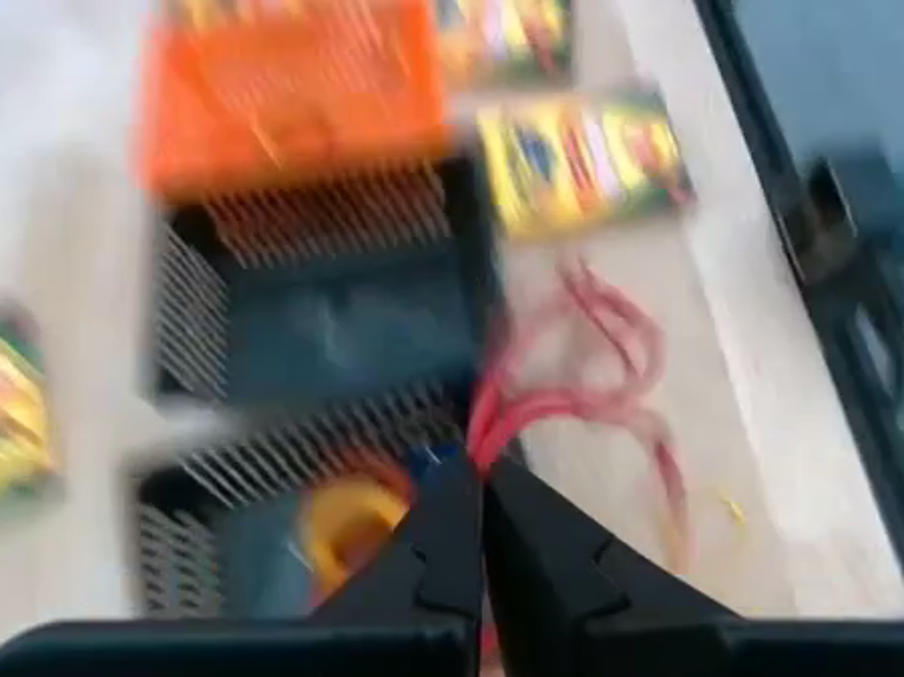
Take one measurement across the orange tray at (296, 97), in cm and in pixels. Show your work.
True size ≈ 15.0 cm
Edge pixels: (143, 117), (439, 70)
Apparent size = sqrt((439 - 143)^2 + (117 - 70)^2) = 300 px
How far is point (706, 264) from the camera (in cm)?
32.2
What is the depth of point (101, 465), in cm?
31.9
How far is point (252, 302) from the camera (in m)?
0.34
